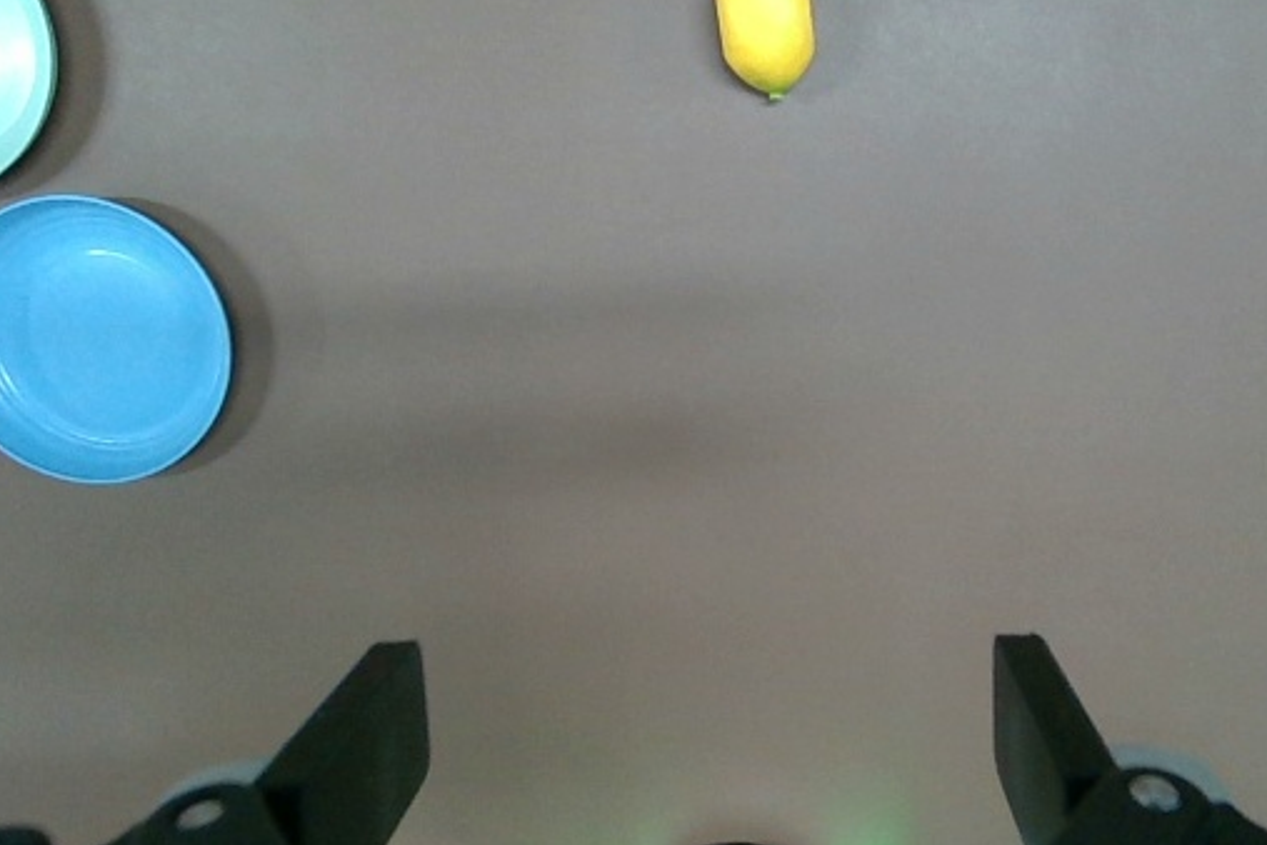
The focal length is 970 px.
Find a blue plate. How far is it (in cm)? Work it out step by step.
Position in the image: (101, 333)
Edge pixels: (101, 201), (101, 481)
Span in the image = 481 − 201 = 280 px
True span ≈ 19.4 cm
Depth = focal length × true span / span in the image = 970 × 19.4 / 280 = 67.2 cm
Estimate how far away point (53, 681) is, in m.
0.72
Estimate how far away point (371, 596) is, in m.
0.70
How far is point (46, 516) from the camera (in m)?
0.69
